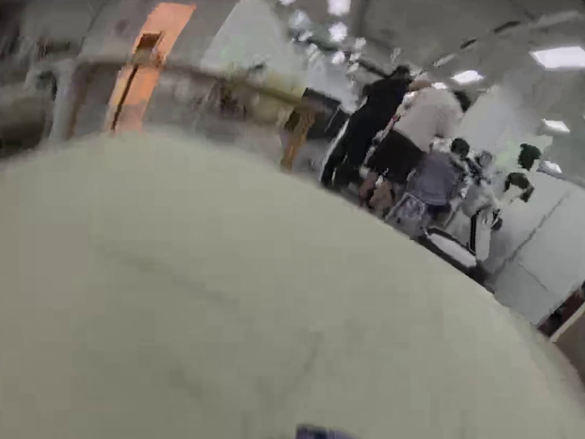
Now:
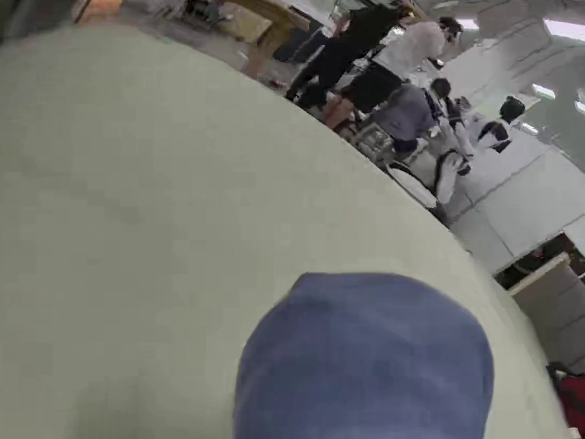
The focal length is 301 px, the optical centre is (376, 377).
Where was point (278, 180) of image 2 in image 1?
[324, 267]
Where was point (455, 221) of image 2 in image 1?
[496, 276]
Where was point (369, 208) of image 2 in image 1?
[402, 280]
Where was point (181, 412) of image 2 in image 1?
[269, 428]
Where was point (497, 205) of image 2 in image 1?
[534, 252]
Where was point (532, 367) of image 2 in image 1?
[572, 407]
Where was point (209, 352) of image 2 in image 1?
[286, 394]
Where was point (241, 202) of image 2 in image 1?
[299, 290]
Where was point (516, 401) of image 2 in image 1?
[549, 436]
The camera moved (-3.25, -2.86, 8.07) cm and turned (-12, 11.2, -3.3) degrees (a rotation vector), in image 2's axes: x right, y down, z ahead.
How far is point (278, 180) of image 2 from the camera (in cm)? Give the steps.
In image 1: (324, 267)
Lens distortion: too large to triangulate
Depth by eye ≈ 31.0 cm
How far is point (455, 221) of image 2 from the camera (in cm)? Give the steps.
In image 1: (496, 276)
Lens distortion: too large to triangulate
Depth by eye ≈ 324.4 cm
